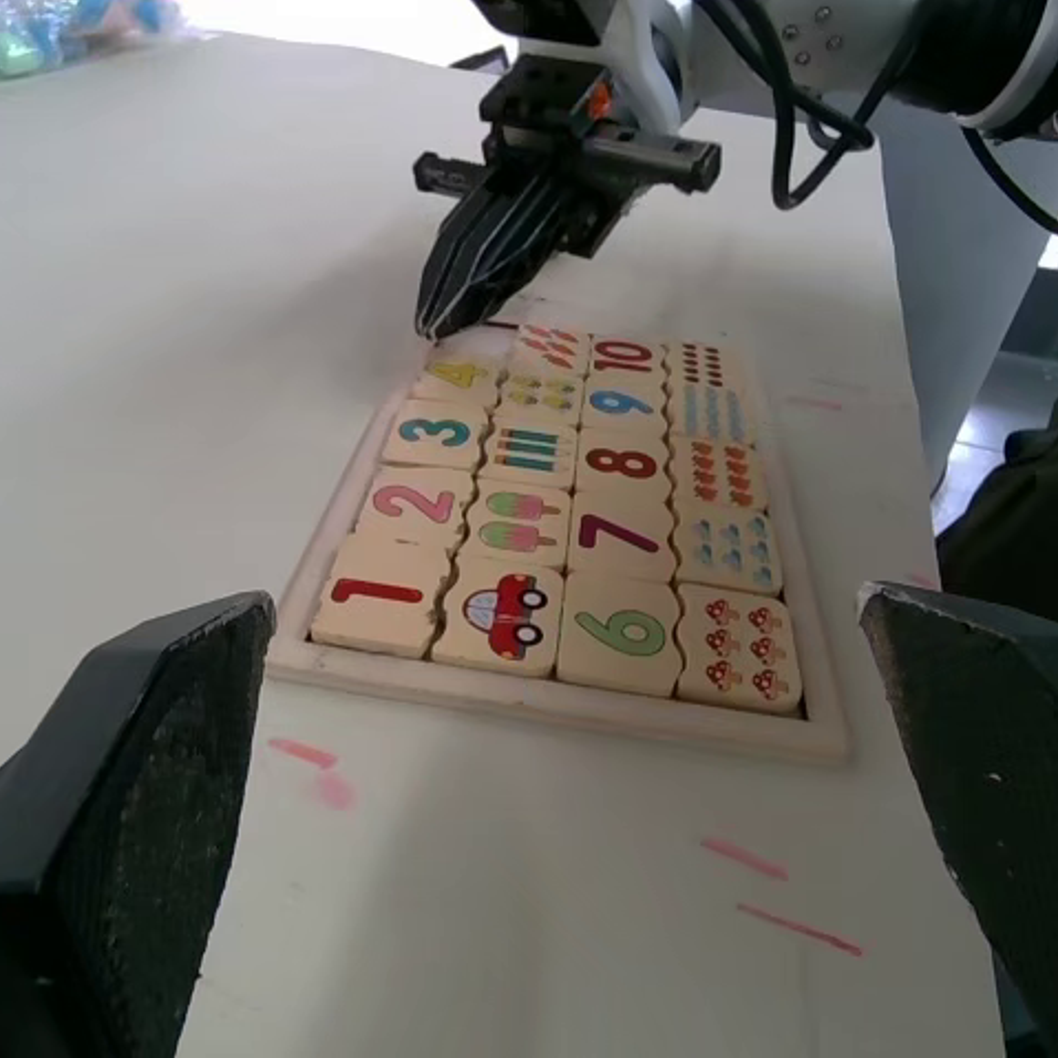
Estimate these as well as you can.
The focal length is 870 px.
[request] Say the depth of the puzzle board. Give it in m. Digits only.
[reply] 0.231
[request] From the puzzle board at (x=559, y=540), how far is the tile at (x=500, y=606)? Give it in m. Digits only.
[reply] 0.032
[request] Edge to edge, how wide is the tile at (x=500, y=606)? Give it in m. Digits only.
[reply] 0.027
